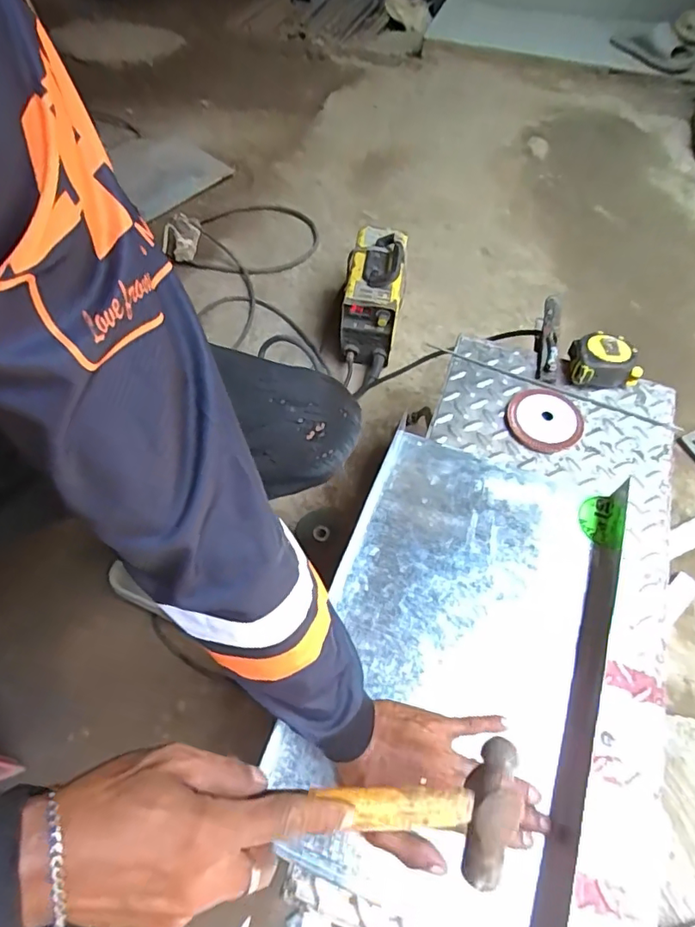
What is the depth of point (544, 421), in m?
0.664
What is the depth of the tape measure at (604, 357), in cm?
72.5
